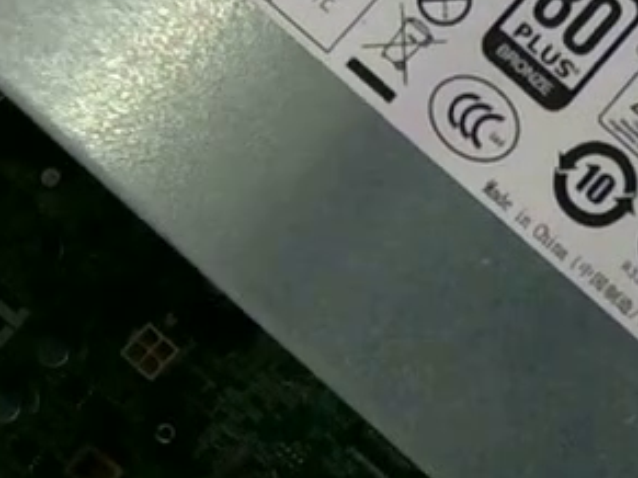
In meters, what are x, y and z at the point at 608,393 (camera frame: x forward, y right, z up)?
(0.068, 0.023, -0.013)

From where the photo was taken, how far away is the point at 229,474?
0.705 ft

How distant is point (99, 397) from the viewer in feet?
0.72

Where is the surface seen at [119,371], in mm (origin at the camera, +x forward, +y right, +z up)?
(218, -47, -32)

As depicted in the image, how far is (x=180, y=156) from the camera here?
2.83 inches

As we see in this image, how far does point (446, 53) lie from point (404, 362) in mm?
25

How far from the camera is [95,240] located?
8.62 inches

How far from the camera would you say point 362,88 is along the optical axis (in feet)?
0.23

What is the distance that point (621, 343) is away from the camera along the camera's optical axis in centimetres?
6.8

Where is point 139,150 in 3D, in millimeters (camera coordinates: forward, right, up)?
(72, -14, 7)

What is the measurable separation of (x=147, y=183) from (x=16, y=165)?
16.0cm

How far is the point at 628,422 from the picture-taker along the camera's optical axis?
0.222 ft

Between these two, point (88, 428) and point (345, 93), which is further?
point (88, 428)

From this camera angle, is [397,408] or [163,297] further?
[163,297]

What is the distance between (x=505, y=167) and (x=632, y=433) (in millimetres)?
24

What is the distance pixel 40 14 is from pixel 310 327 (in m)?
0.03

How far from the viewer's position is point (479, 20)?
69 mm

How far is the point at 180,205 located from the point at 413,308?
20 millimetres

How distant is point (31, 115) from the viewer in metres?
0.07

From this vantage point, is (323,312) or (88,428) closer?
(323,312)
